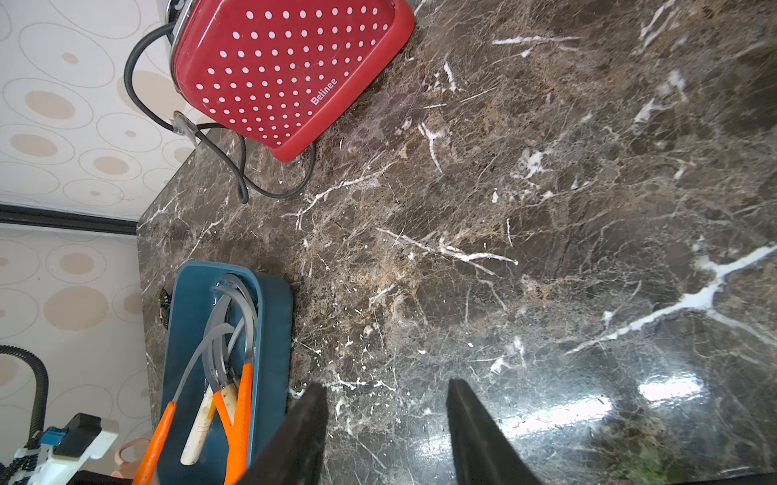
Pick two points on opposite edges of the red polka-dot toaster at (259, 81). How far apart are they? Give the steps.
Physical size ≈ 22.7 cm
Edge pixels: (173, 81), (371, 81)
Size in the image = 371 − 173 = 198 px
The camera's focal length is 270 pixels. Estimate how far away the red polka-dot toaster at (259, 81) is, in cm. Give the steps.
Distance from the camera = focal length × physical size ÷ size in the image = 270 × 22.7 ÷ 198 = 31.0 cm
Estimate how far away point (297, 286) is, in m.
0.424
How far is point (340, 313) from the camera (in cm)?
37.6
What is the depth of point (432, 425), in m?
0.300
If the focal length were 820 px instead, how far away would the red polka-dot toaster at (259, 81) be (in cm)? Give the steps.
Distance from the camera = focal length × physical size ÷ size in the image = 820 × 22.7 ÷ 198 = 94.0 cm
